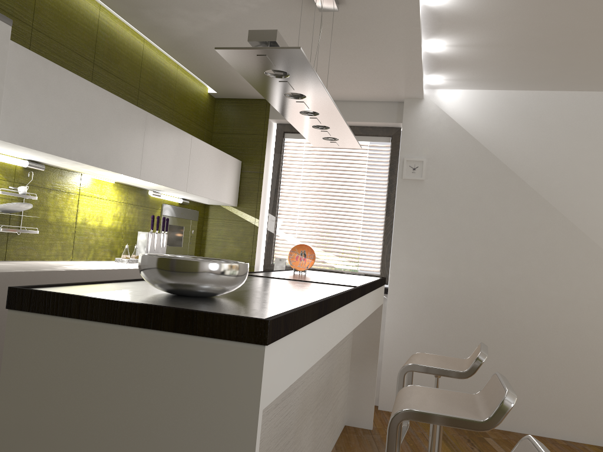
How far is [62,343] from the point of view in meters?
1.22

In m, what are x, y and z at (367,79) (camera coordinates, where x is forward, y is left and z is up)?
(4.11, -0.52, 1.16)

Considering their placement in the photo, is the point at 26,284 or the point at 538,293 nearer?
the point at 26,284

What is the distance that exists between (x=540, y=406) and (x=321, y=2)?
3429 mm

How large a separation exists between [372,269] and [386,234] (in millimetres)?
351

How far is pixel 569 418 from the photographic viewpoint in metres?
4.05

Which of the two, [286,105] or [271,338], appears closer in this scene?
[271,338]

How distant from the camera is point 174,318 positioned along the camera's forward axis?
3.77ft

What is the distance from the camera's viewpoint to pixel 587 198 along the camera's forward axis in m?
4.12

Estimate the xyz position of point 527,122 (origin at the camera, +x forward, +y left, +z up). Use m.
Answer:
(4.26, -1.84, 0.85)

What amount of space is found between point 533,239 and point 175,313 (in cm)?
372

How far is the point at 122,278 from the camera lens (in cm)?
295

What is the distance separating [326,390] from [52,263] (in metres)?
1.68

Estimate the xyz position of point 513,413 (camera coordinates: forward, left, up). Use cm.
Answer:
(415, -168, -149)

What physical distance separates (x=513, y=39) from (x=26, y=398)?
3.33 metres

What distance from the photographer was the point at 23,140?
2336mm

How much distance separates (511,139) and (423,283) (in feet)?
4.54

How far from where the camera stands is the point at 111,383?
1.18m

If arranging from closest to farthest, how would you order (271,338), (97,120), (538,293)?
(271,338)
(97,120)
(538,293)

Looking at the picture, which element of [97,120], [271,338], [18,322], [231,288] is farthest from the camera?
[97,120]

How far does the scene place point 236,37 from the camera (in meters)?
3.52

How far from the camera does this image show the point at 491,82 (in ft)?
13.7

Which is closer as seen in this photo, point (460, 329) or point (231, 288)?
point (231, 288)
